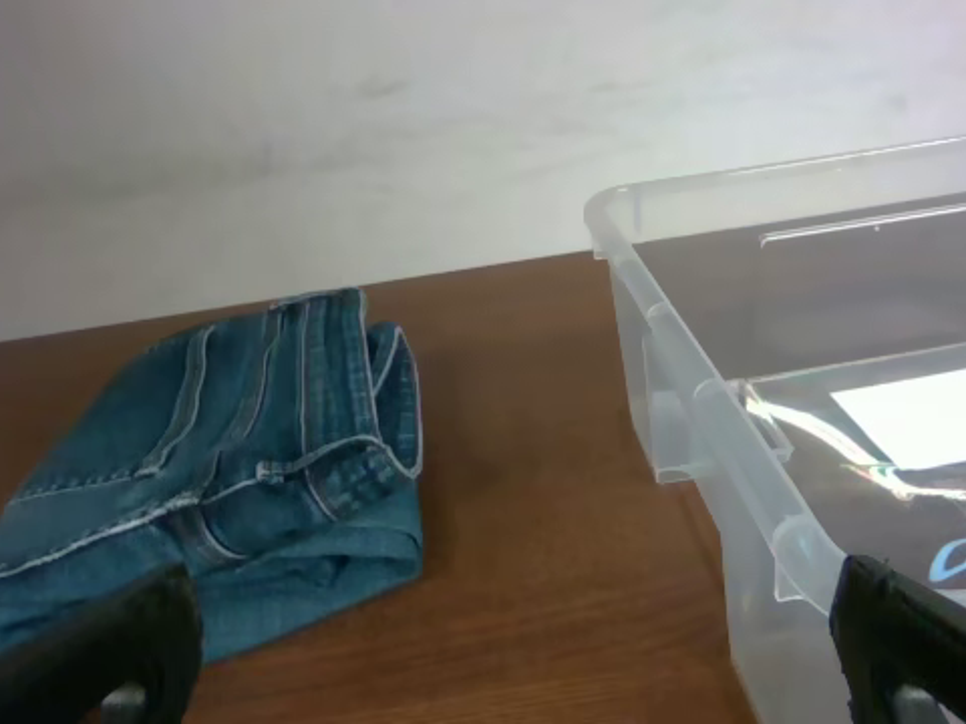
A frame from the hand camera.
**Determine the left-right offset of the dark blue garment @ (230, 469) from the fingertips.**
Left by 13.6 cm

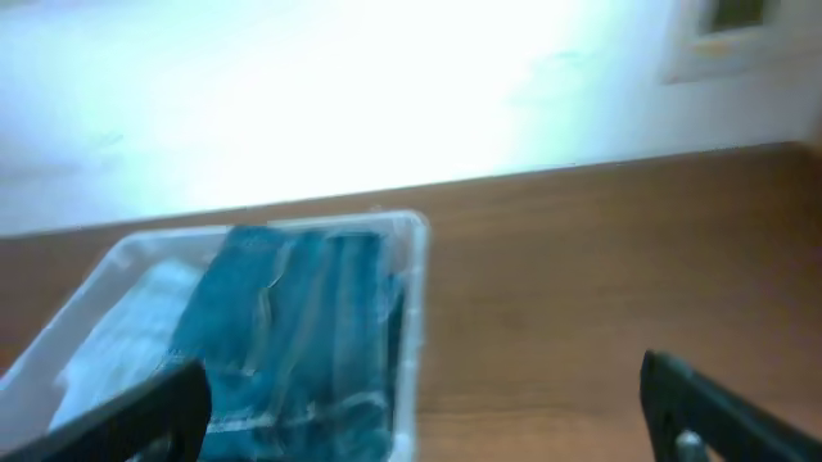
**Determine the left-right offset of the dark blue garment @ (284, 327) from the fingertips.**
Left by 11.6 cm

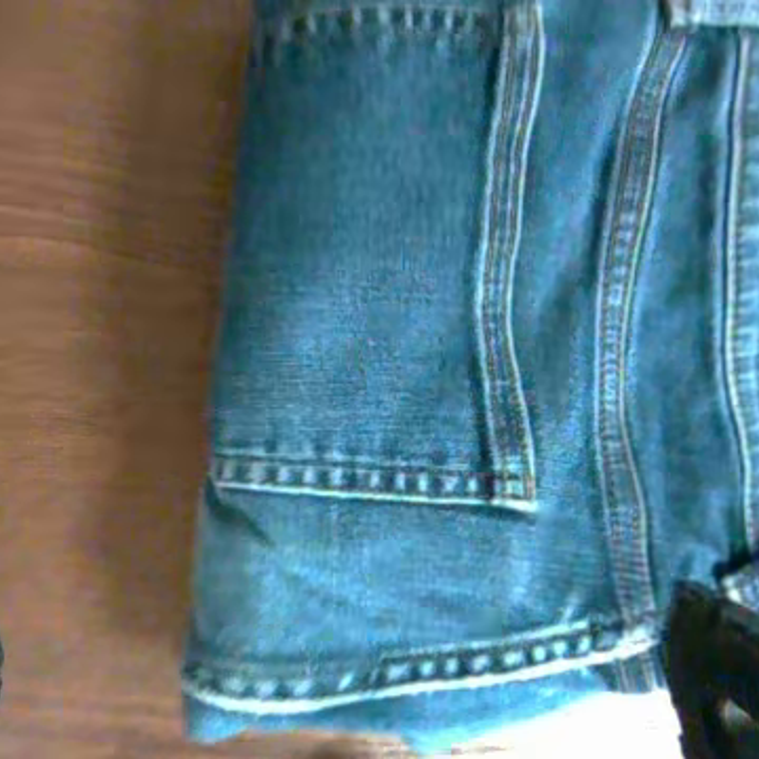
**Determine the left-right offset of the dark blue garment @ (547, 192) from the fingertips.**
Right by 6.3 cm

